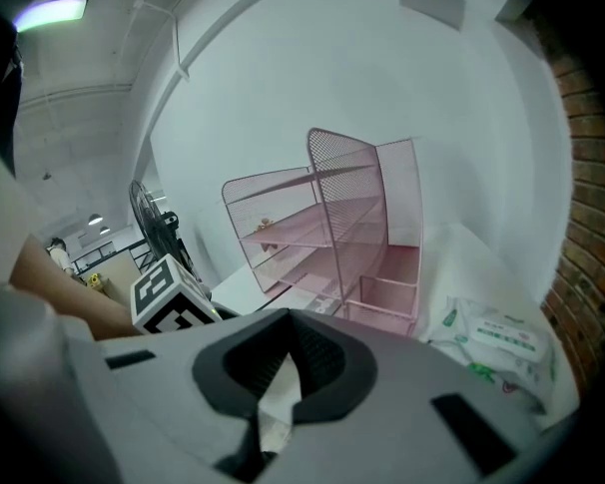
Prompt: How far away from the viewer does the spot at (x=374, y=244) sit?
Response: Close to 11.6 in.

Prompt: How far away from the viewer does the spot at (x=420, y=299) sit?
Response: Close to 9.1 in.

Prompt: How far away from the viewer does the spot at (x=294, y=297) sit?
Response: Close to 13.0 in.

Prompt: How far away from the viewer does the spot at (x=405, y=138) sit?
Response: Close to 14.5 in.

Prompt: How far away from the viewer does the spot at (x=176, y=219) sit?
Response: Close to 36.0 in.

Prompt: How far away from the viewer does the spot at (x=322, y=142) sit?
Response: Close to 5.6 in.

